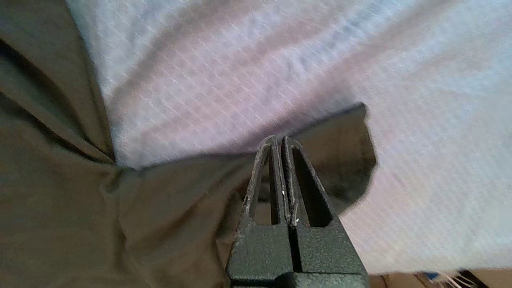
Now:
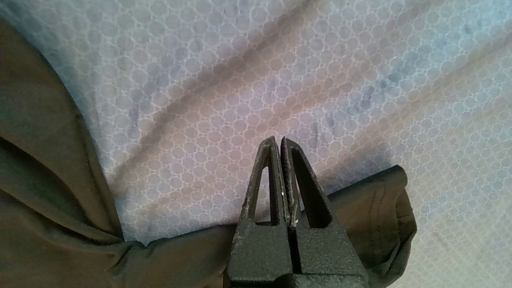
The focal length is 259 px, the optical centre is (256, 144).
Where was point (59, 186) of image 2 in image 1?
[60, 102]
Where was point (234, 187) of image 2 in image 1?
[219, 119]
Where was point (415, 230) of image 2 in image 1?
[375, 165]
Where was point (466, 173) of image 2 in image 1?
[419, 118]
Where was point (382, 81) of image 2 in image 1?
[346, 26]
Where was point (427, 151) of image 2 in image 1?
[386, 94]
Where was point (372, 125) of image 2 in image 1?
[338, 63]
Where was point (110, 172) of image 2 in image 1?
[108, 93]
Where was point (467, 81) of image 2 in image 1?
[416, 32]
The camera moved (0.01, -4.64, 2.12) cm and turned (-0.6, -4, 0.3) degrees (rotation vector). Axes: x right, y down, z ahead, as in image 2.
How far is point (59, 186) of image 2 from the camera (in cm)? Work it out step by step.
In image 1: (60, 102)
Lens distortion: small
With the camera's turn undone = (60, 102) rotated by (0.6, 4, -0.3) degrees = (87, 102)
Disparity in y = 102 - 186 = -84 px
Pixels from centre = 102 - 144 = -42 px
Depth = (focal length · move down - pixels from centre · move ahead) / disparity = (259 · (-4.64) - (-42) · 2.12) / (-84) = (-1201.76 - (-89.04)) / (-84) = -1112.72 / (-84) = 13.2 cm
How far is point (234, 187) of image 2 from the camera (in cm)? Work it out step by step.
In image 1: (219, 119)
Lens distortion: small
With the camera's turn undone = (219, 119) rotated by (0.6, 4, -0.3) degrees = (237, 117)
Disparity in y = 117 - 187 = -70 px
Pixels from centre = 117 - 144 = -27 px
Depth = (focal length · move down - pixels from centre · move ahead) / disparity = (259 · (-4.64) - (-27) · 2.12) / (-70) = (-1201.76 - (-57.24)) / (-70) = -1144.52 / (-70) = 16.4 cm
